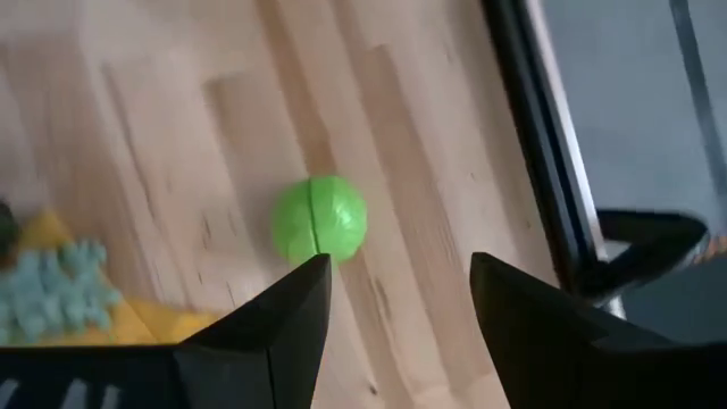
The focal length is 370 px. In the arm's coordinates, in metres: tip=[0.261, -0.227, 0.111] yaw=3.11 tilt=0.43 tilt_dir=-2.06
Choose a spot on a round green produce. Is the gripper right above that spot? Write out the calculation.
Round green produce: pixel (319, 211)
Spot straight below the gripper: (355, 243)
Error right in the image ≈ -0.020 m
Error up in the image ≈ 0.017 m
Image right, in the arm's axes = (cos(yaw), sin(yaw)) = (cos(3.11), sin(3.11)) = (-1.000, 0.032)
Image up, in the arm's axes = (-sin(yaw), cos(yaw)) = (-0.032, -1.000)
Move = error right × image right + error up × image up = -0.020 × (-1.000, 0.032) + 0.017 × (-0.032, -1.000) = (0.019, -0.018) m
New position = tip + move = (0.261, -0.227) + (0.019, -0.018) = (0.280, -0.245) m
Length of the move = √(0.019² + (-0.018)²) = 0.026 m
Lined up (within 0.02 m)? 0.026 ≥ 0.02, so no
